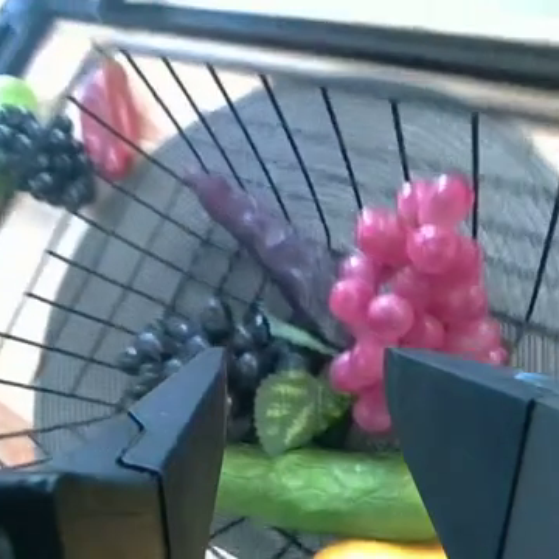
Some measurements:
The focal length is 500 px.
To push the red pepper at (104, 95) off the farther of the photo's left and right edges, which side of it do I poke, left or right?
left

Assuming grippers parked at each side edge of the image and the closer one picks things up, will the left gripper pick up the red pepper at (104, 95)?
yes

